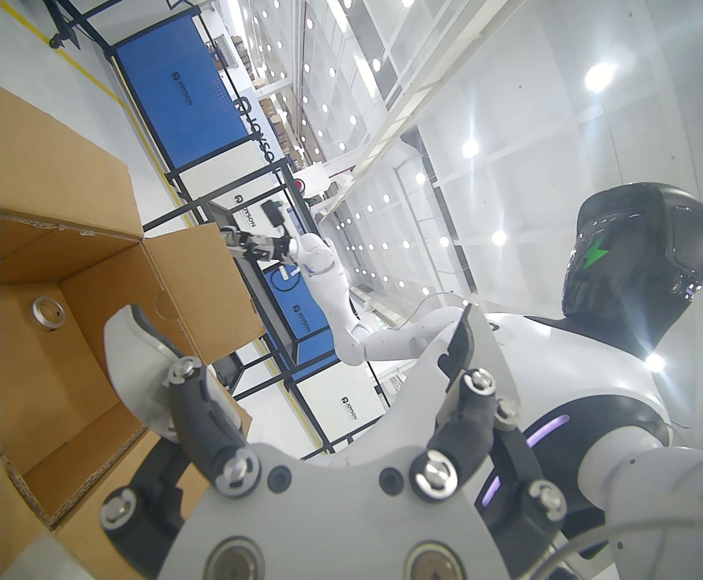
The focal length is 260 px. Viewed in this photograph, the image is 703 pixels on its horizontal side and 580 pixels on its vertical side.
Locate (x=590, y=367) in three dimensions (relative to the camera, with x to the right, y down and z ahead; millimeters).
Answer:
(300, 85, 291)

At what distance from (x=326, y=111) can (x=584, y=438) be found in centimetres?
779.7

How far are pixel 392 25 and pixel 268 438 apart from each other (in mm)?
5703

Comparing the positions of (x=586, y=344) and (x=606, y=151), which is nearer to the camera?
(x=586, y=344)

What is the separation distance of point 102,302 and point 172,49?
3.578m

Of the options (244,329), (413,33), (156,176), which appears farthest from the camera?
(413,33)

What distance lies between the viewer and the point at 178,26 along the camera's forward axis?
8.119 feet

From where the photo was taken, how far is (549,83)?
2.684 metres

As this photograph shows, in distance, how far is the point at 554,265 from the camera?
143.89 inches

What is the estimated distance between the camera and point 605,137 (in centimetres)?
249.1

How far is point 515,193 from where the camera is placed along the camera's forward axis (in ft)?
12.239

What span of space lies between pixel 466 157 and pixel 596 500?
16.276 feet

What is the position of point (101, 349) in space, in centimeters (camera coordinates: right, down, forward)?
(-37.8, 8.8, 40.4)

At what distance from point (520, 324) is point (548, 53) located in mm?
3931

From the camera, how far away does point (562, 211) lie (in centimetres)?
329.6

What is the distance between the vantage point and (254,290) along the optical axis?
3.577 feet

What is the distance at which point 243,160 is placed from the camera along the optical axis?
2900mm

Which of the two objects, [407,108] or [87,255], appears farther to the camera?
[407,108]

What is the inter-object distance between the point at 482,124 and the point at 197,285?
15.315 ft

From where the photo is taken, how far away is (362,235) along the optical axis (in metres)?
6.827

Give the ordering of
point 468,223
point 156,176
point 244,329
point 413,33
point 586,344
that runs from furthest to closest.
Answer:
point 468,223 > point 413,33 > point 156,176 > point 244,329 > point 586,344

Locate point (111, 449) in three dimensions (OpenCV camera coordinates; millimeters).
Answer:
(-205, 140, 224)
